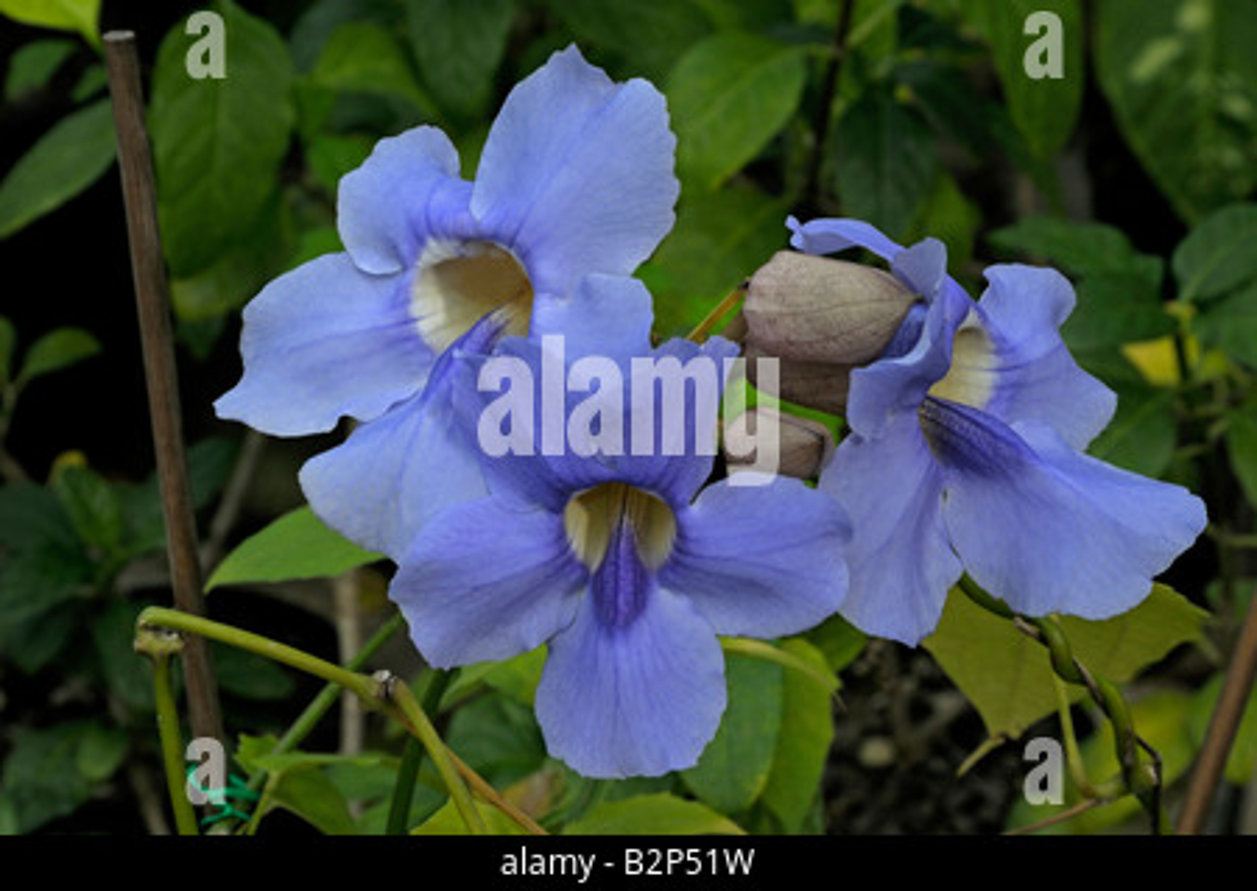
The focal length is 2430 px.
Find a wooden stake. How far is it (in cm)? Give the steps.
Location: (160, 367)
Opposite edges: (115, 32), (205, 735)
Size in pixels = sqrt((205 - 115)^2 + (735 - 32)^2) = 709 px
Actual size ≈ 12.5 cm
Depth = focal length * actual size / size in pixels = 2430 * 12.5 / 709 = 42.8 cm
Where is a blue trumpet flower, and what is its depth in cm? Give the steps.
Location: (987, 456)
Opposite edges: (858, 222), (1093, 618)
Size in pixels = sqrt((1093 - 858)^2 + (618 - 222)^2) = 460 px
Actual size ≈ 7.1 cm
Depth = focal length * actual size / size in pixels = 2430 * 7.1 / 460 = 37.5 cm
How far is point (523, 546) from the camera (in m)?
0.362
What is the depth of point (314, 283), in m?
0.403
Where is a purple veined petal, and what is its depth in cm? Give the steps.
Location: (1054, 518)
Opposite edges: (928, 434), (1163, 568)
Size in pixels = sqrt((1163 - 928)^2 + (568 - 434)^2) = 271 px
Actual size ≈ 4.1 cm
Depth = focal length * actual size / size in pixels = 2430 * 4.1 / 271 = 36.8 cm
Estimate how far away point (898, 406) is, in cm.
36.1
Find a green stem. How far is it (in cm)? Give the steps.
Location: (339, 677)
Opposite edges: (149, 607), (484, 828)
Size in pixels = sqrt((484 - 149)^2 + (828 - 607)^2) = 401 px
Actual size ≈ 6.5 cm
Depth = focal length * actual size / size in pixels = 2430 * 6.5 / 401 = 39.4 cm
